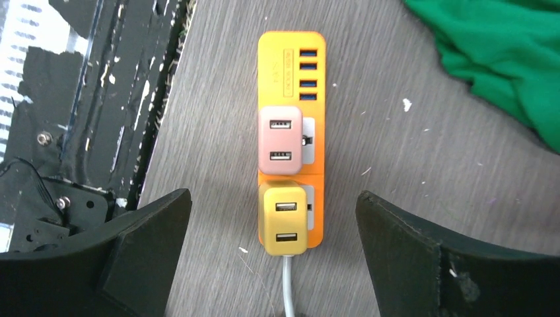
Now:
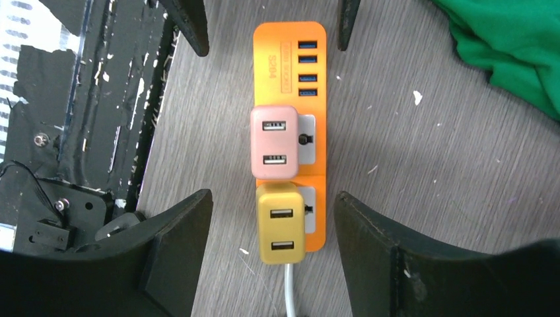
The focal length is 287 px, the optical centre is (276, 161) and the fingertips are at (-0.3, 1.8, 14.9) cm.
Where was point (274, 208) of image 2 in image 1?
[279, 202]
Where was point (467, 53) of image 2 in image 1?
[450, 65]
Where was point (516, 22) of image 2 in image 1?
[492, 38]
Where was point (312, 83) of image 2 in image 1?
[311, 88]
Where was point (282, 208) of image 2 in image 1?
[287, 201]
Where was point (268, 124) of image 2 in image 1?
[274, 123]
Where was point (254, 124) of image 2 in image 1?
[262, 122]
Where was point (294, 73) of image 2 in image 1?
[296, 79]
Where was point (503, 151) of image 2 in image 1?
[484, 155]
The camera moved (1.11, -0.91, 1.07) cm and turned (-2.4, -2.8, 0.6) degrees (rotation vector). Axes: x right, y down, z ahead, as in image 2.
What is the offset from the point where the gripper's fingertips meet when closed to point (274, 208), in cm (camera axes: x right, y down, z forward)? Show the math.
Match in image 1: (279, 202)
Lens distortion: small
Without the rotation = (279, 202) rotated by (2.4, 2.8, -0.6) degrees = (293, 190)
Parallax in x = 293 - 274 = 19 px
Pixels from centre = 293 - 276 = 17 px
Depth = (focal length · move right - pixels from centre · move ahead) / parallax = (287 · 1.11 - 17 · 1.07) / 19 = (318.57 - 18.19) / 19 = 300.38 / 19 = 15.8 cm
Right of the camera = (x - centre x) · depth / focal length = (274 - 276) · 15.8 / 287 = -0.1 cm
Down from the camera = (y - centre y) · depth / focal length = (208 - 161) · 15.8 / 287 = 2.6 cm
Offset = (right, down, depth) - fingertips = (-0.1, 2.6, 15.8) - (-0.3, 1.8, 14.9) = (0.2, 0.8, 0.9) cm
Between the fingers? maybe
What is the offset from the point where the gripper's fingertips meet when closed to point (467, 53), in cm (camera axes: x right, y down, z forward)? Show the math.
Match in image 1: (450, 65)
Lens distortion: small
Without the rotation = (450, 65) rotated by (2.4, 2.8, -0.6) degrees = (472, 46)
Parallax in y = 46 - 53 = -7 px, too small to triangulate
Depth by eye ≈ 20.1 cm
Right of the camera ≈ 13.6 cm
Down from the camera ≈ -7.7 cm
Offset = (right, down, depth) - fingertips = (13.6, -7.7, 20.1) - (-0.3, 1.8, 14.9) = (13.9, -9.5, 5.2) cm
Between the fingers? no
